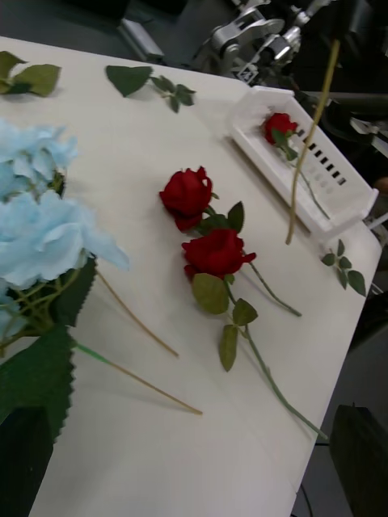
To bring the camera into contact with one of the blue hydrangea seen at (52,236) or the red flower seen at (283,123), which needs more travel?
The red flower.
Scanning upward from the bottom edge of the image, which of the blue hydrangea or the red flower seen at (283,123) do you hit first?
The blue hydrangea.
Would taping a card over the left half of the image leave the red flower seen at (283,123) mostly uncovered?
Yes.
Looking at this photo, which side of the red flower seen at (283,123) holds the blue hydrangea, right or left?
Left.
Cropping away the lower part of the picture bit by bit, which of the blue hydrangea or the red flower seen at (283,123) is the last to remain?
The red flower.
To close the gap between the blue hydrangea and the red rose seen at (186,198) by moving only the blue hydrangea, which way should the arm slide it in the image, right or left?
Right.
